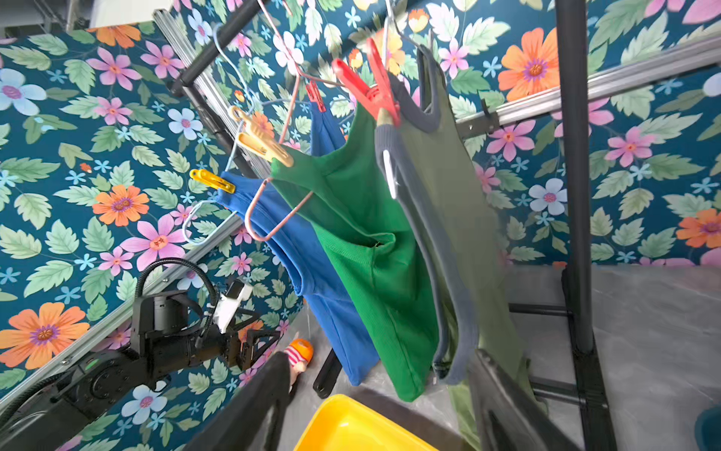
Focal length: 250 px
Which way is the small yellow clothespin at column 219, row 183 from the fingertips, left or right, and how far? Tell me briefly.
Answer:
From here, 22 centimeters left.
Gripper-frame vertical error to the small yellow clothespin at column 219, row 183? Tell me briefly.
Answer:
It's 3 centimeters down.
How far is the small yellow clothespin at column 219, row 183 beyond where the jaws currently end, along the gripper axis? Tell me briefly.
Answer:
27 centimeters ahead.
